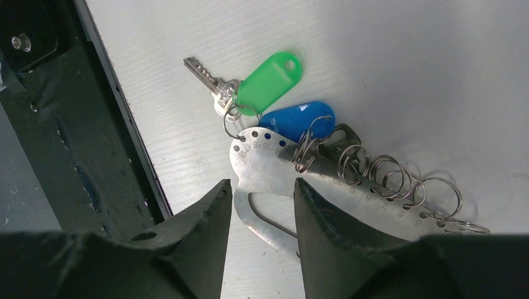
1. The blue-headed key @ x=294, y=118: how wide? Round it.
roughly 2 centimetres
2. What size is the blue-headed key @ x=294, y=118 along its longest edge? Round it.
roughly 4 centimetres
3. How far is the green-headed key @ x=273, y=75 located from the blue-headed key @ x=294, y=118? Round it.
roughly 3 centimetres
